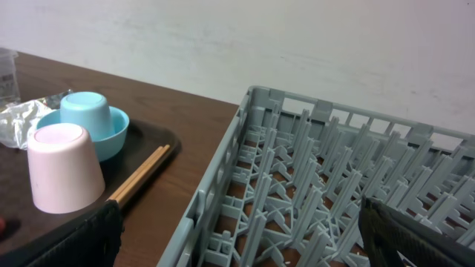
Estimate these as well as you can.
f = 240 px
Which side of the frame should the arm head for if it wants to avoid the light blue bowl at (107, 145): left or right? Right
To approach the light blue bowl at (107, 145), should a gripper at the image's centre head left or right in the picture? Left
